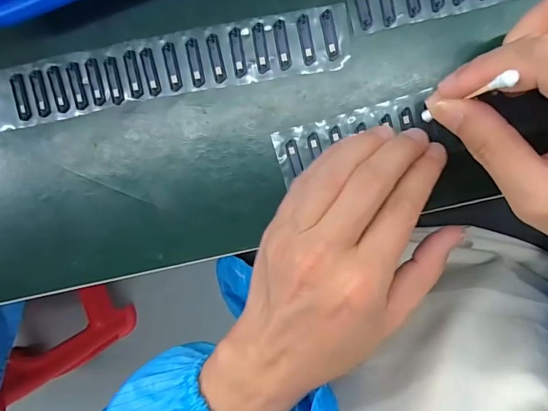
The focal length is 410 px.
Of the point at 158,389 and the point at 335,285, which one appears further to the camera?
the point at 158,389

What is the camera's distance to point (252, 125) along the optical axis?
0.794 feet

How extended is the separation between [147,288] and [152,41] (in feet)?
3.408

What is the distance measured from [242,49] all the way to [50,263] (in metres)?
0.185

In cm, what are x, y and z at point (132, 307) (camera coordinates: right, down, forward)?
(-37.6, 27.3, 114.7)

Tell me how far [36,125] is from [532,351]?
35.5 cm

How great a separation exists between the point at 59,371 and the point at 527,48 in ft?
3.471

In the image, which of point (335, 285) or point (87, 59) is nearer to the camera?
point (335, 285)

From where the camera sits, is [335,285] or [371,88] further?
[371,88]

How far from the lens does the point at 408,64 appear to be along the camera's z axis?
223 mm

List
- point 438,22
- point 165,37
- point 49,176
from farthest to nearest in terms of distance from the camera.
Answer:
point 49,176 → point 165,37 → point 438,22

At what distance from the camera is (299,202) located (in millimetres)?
201

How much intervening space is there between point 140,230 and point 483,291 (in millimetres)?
250

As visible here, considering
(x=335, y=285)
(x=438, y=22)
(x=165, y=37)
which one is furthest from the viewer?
(x=165, y=37)

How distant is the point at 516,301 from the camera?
1.001 feet

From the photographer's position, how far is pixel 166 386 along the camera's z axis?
0.834ft

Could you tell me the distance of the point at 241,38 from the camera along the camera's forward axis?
0.235 metres

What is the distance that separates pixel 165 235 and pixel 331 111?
128mm

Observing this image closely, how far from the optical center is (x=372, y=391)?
24.9 centimetres

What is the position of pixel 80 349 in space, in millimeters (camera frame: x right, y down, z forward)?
(-437, 324, 985)

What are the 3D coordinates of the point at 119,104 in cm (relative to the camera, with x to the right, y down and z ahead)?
(-9.3, -6.2, 25.3)

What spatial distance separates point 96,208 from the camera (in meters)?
0.266

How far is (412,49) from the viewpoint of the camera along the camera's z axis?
221 millimetres
